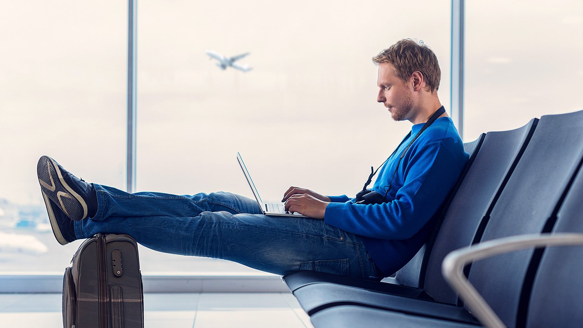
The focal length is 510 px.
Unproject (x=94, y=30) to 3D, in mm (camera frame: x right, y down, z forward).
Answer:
(-1221, -827, 3156)

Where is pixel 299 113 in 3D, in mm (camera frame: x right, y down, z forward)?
(52, -329, 3287)

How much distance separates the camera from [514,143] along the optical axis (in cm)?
148

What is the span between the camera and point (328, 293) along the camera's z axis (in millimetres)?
1190

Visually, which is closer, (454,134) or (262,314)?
(454,134)

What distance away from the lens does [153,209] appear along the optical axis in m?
1.63

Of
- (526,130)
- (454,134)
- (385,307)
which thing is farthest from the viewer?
(454,134)

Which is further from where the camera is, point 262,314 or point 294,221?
point 262,314

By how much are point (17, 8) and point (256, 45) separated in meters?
1.48

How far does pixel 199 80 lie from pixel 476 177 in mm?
2096

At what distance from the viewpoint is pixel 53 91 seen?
124 inches

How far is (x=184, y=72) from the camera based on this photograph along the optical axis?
3.21 m

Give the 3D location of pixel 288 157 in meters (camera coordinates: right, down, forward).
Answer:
(-0.02, -0.04, 3.25)

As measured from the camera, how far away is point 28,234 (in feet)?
10.4

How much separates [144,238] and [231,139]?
1.67 m

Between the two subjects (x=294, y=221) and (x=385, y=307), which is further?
(x=294, y=221)

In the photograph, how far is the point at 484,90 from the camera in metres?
3.26

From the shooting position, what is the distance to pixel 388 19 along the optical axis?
10.8 ft

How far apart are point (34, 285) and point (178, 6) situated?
1.91 meters

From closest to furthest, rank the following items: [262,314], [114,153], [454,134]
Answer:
1. [454,134]
2. [262,314]
3. [114,153]

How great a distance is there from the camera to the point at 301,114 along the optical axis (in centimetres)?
329

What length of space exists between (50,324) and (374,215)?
1.68 meters

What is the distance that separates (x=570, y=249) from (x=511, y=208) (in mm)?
305
